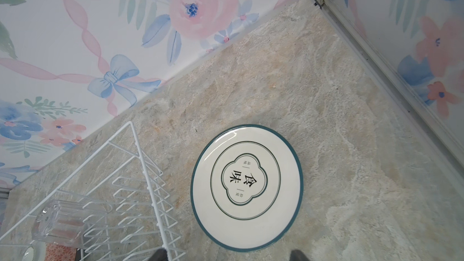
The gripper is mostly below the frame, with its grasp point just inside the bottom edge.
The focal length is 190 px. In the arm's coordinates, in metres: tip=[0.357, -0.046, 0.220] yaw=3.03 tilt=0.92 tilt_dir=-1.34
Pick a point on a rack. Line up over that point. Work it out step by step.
Rack: pixel (131, 221)
Where the gripper would land: (284, 241)
Offset right in the image ≈ -0.314 m
Offset up in the image ≈ 0.034 m
Image right, in the arm's axes = (cos(yaw), sin(yaw)) = (cos(3.03), sin(3.03)) = (-0.994, 0.111)
Image up, in the arm's axes = (-sin(yaw), cos(yaw)) = (-0.111, -0.994)
Move = offset right × image right + offset up × image up = -0.314 × (-0.994, 0.111) + 0.034 × (-0.111, -0.994) = (0.308, -0.069) m
Target = tip + move = (0.357, -0.046) + (0.308, -0.069) = (0.665, -0.115) m
Length of the move = √(0.308² + (-0.069)²) = 0.316 m
Already lined up (within 0.02 m)? 0.316 ≥ 0.02, so no
